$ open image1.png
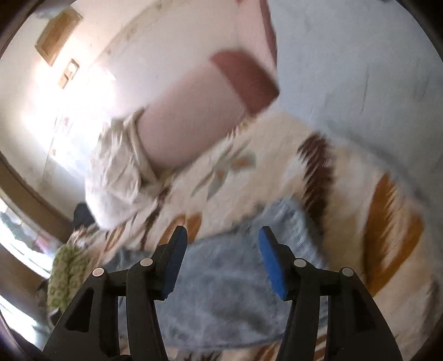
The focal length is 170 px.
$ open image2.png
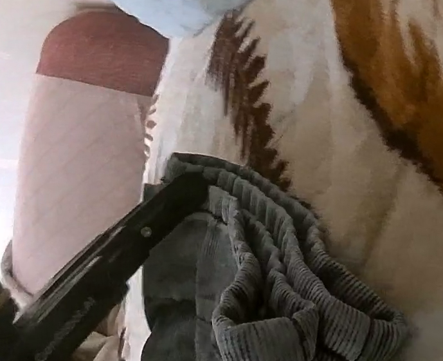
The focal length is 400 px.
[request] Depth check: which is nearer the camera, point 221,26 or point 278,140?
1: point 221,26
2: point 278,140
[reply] 2: point 278,140
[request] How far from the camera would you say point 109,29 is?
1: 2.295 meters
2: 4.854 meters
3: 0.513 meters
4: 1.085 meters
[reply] 3: 0.513 meters
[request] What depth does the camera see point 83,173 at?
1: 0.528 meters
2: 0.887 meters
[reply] 1: 0.528 meters
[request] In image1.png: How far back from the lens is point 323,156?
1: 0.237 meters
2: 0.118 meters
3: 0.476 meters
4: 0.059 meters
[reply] 1: 0.237 meters
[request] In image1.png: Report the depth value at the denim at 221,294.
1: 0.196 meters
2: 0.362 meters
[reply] 1: 0.196 meters
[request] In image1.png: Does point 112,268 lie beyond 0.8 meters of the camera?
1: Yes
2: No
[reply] 2: No
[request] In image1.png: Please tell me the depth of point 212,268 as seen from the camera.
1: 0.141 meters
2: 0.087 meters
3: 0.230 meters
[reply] 3: 0.230 meters
